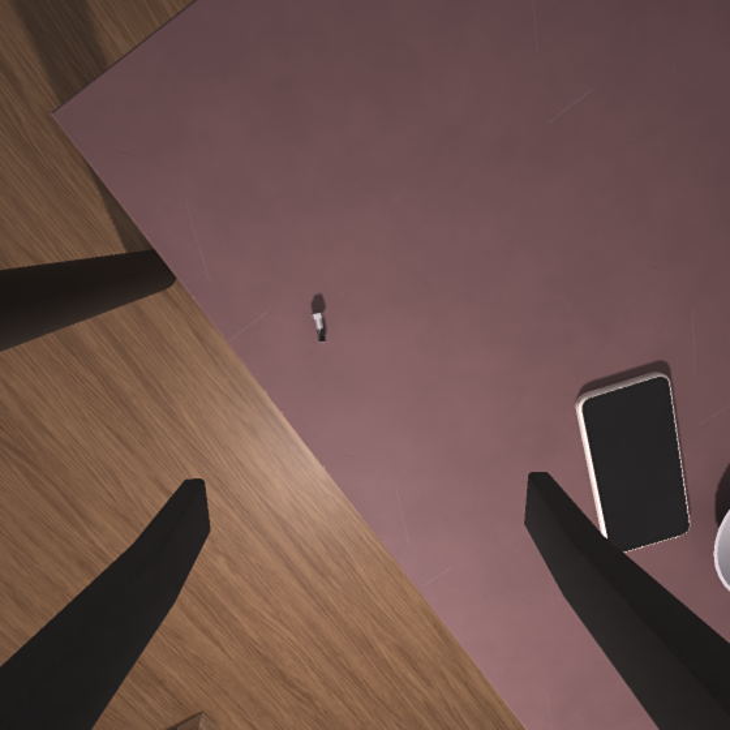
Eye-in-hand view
Straight-line distance, the bolt at (318, 325) to the surface at (437, 661) (metres)? Looks like 1.393 m.
Which is closer to the camera if you compare the bolt at (318, 325) and the surface at (63, 370)? The closer one is the bolt at (318, 325).
From where this photo was taken, how far away is the surface at (437, 661) (metres)? Maybe 1.423 m.
How far back from the lens is the phone at (635, 460) (metres)? Around 0.415 m.
i need the depth for the surface at (250, 366)
Give it in metres. It's 0.384 m away.
Figure out whether the surface at (292, 671) or the surface at (147, 151) is nearer the camera. Should be the surface at (147, 151).
